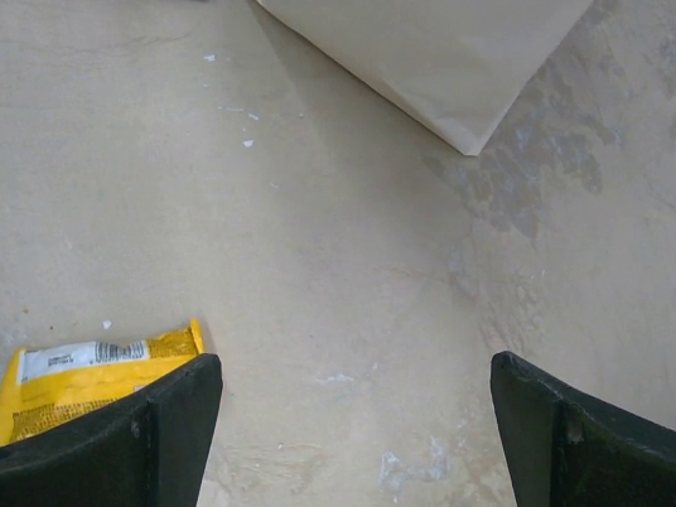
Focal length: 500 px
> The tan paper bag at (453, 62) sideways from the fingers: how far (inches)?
Right by 2.6 in
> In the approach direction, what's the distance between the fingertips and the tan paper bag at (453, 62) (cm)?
26.7 cm
